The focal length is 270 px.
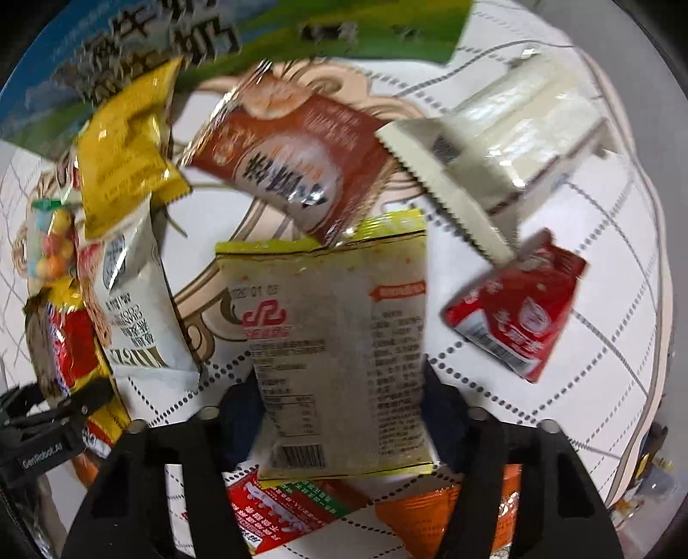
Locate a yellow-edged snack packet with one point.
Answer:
(339, 343)

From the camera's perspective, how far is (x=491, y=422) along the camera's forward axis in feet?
0.206

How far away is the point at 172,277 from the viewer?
0.378 feet

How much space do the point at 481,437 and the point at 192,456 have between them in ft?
0.252

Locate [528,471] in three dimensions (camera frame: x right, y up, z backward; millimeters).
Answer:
(53, -52, -49)

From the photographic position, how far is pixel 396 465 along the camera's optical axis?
98 mm

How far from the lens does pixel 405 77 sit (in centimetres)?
9.8

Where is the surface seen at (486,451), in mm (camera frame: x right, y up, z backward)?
(37, -41, -51)

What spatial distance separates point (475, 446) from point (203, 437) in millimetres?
75

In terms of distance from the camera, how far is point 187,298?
0.378 feet

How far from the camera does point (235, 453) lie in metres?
0.065

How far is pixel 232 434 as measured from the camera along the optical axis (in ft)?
0.217

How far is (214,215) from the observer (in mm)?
111

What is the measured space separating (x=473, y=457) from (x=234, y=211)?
0.127 meters

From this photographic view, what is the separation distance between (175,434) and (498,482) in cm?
8.7
